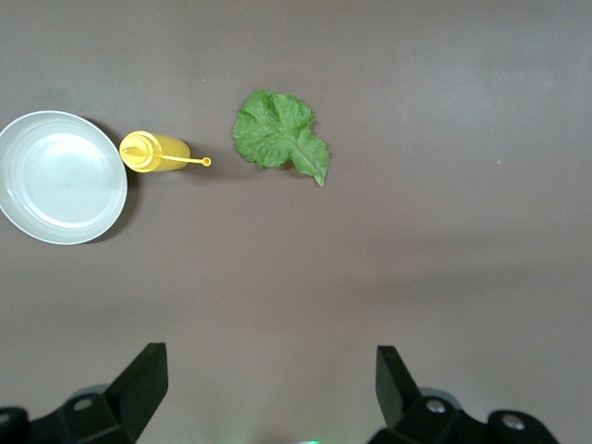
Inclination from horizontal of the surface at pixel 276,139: 14°
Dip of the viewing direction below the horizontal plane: 80°
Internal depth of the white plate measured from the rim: 15 millimeters
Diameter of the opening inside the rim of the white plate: 186 millimeters
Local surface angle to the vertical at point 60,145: 88°
